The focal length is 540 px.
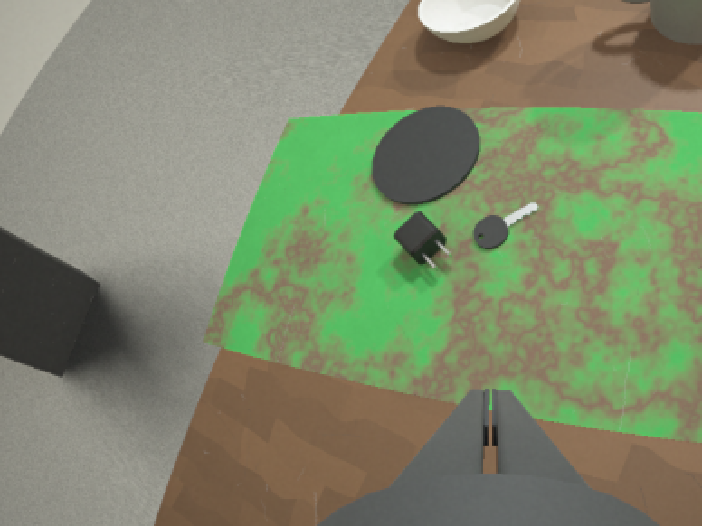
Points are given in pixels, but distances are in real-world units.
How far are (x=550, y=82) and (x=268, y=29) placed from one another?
6.114ft

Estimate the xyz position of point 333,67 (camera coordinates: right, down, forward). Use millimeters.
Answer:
(-75, -623, 1672)

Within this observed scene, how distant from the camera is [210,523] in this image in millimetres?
384

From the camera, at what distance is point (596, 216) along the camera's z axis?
1.055ft

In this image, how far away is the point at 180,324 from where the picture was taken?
154.9 centimetres

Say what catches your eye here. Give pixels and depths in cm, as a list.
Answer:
- charger (420, 239): 35.7 cm
- coaster (426, 156): 40.8 cm
- bowl (471, 4): 45.8 cm
- key (498, 228): 35.2 cm

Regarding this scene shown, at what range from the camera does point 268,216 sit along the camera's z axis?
0.48 m

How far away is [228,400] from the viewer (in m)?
0.42

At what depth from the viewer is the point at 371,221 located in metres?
0.41

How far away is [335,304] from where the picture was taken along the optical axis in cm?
40.0

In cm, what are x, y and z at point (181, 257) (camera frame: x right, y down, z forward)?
(-53.9, -1.8, 166.6)

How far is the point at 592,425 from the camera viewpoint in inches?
10.76
